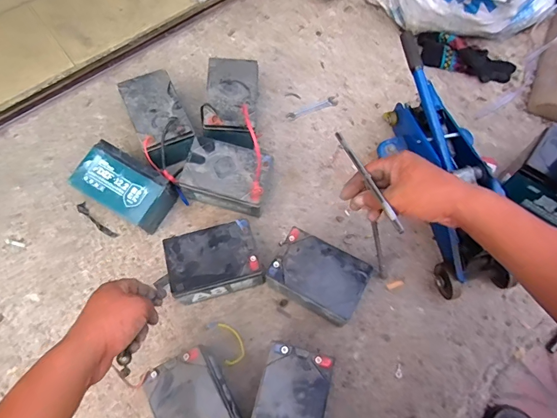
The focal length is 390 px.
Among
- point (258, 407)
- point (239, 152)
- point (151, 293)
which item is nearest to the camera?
point (151, 293)

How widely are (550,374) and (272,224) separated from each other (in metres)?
0.553

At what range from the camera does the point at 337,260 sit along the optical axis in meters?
0.621

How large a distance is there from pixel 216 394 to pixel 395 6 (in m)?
0.914

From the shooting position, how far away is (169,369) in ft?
1.857

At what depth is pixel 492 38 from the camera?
0.911 metres

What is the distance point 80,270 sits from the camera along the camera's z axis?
0.722 metres

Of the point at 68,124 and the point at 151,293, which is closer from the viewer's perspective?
the point at 151,293

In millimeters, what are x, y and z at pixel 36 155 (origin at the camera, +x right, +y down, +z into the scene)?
(-499, -109, 785)

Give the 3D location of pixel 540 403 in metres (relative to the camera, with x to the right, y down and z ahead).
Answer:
(0.448, 0.333, 0.671)

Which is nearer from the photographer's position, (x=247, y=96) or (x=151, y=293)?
(x=151, y=293)

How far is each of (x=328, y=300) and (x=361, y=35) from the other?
651mm

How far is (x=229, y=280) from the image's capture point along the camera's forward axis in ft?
2.040

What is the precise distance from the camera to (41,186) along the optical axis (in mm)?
764

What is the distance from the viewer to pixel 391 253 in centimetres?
72.5

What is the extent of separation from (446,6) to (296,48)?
1.084 ft

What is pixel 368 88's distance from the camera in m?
0.878

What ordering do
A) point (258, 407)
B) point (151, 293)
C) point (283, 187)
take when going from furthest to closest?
point (283, 187) → point (258, 407) → point (151, 293)

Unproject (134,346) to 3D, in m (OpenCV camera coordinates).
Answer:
(-0.176, 0.167, 0.465)

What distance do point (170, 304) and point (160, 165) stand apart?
25.6 cm

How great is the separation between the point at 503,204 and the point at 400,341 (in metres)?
0.366

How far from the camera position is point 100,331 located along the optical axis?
0.379 m

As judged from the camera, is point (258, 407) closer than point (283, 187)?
Yes
